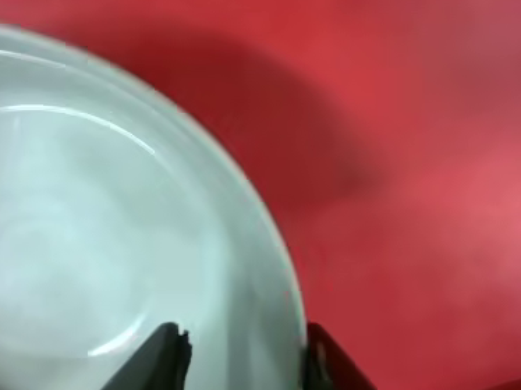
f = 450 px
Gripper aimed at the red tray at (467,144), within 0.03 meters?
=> No
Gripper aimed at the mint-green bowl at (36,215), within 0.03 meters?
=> No
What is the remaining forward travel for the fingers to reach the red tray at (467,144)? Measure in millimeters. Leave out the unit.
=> 50
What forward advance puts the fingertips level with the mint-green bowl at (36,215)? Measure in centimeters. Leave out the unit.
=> 3.1
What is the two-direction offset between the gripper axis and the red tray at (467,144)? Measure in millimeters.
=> 64 right and 26 up
